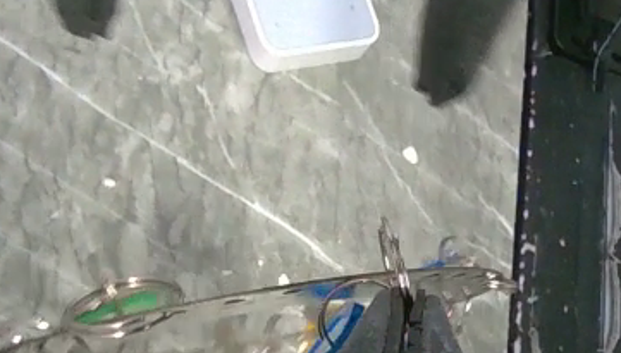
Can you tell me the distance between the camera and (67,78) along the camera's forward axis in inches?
14.96

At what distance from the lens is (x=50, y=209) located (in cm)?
36.0

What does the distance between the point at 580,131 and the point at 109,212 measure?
290 millimetres

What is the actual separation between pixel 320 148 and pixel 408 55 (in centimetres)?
8.5

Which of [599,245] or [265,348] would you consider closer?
[265,348]

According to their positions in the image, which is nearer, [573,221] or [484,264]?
[484,264]

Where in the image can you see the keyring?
(393, 257)

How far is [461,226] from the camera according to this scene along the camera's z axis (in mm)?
421

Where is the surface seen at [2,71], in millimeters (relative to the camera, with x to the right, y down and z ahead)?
(-138, -47, 372)

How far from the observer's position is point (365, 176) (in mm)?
413

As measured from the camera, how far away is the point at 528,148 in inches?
17.79

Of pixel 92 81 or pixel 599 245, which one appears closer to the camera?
pixel 92 81

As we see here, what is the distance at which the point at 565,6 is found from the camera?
48.7 cm

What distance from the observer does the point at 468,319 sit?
406 mm

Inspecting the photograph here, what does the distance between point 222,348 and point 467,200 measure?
0.16 meters

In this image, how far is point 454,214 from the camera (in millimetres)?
423

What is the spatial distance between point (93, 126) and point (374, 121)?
0.15m

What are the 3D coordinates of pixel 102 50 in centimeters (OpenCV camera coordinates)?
(-9.9, -6.1, 39.0)
